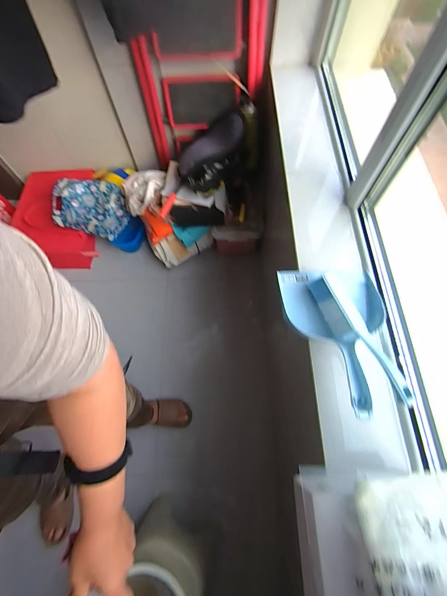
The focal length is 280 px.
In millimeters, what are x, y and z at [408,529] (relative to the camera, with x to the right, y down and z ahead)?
(220, 275, 333)

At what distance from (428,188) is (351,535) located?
3.089 feet

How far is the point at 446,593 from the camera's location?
0.29 meters

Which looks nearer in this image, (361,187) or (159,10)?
(361,187)

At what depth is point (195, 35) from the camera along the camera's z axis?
0.89 metres

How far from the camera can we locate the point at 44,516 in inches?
37.67

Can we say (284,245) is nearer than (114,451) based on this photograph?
No

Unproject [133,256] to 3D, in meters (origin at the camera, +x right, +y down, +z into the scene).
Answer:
(-0.447, -0.205, 1.393)

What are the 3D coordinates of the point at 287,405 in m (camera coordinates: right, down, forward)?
(0.368, 0.617, 1.615)

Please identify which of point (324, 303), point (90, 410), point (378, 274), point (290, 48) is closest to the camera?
point (90, 410)

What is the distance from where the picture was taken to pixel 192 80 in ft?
3.31

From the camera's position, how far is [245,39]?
0.91 metres

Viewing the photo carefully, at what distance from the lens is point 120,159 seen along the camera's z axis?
1.34 metres

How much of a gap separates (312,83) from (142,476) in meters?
1.50

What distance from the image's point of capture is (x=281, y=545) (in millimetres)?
996

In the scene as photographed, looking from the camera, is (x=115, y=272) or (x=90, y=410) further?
(x=115, y=272)

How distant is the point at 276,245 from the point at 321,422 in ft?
2.93

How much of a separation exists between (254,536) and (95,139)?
177.6 cm

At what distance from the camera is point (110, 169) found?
4.524 feet

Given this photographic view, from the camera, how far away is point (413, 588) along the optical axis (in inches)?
11.72

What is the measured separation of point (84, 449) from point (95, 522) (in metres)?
0.11

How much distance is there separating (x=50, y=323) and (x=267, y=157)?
110.4 cm

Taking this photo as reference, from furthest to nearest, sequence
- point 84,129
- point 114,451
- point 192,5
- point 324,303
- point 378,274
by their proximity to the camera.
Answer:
1. point 84,129
2. point 192,5
3. point 378,274
4. point 324,303
5. point 114,451
